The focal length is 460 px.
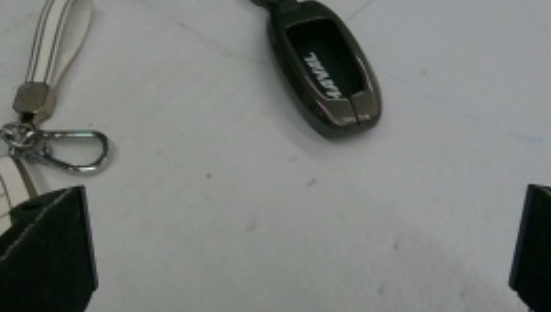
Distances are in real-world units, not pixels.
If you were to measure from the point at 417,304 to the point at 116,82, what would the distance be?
0.18 meters

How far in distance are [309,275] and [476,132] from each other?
0.10 meters

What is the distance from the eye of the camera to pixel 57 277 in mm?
76

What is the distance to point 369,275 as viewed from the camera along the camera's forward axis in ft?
0.54

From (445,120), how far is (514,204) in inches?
1.91

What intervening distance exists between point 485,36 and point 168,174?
178 millimetres

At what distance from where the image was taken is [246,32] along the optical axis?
0.26 metres

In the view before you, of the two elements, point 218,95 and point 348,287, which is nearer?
point 348,287

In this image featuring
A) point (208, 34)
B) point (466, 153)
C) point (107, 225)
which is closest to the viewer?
point (107, 225)

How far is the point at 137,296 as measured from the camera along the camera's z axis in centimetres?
15.9

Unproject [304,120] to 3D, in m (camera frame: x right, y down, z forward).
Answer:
(0.013, -0.016, 0.212)

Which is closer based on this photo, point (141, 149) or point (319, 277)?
point (319, 277)

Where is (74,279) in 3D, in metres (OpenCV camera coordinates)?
(-0.038, 0.023, 0.082)

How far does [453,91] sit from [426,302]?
10.9 centimetres

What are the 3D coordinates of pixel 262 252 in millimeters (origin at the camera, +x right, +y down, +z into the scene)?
(-5, 37, 171)

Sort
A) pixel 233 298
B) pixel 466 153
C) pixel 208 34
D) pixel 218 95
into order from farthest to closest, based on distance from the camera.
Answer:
pixel 208 34 > pixel 218 95 > pixel 466 153 > pixel 233 298

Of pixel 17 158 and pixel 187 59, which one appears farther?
pixel 187 59

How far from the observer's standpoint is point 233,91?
22.6cm

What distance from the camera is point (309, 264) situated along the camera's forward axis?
16.8 cm

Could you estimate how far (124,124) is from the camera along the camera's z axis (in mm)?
214

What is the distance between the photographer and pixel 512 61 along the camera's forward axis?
0.770 ft

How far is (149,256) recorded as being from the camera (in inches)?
6.65
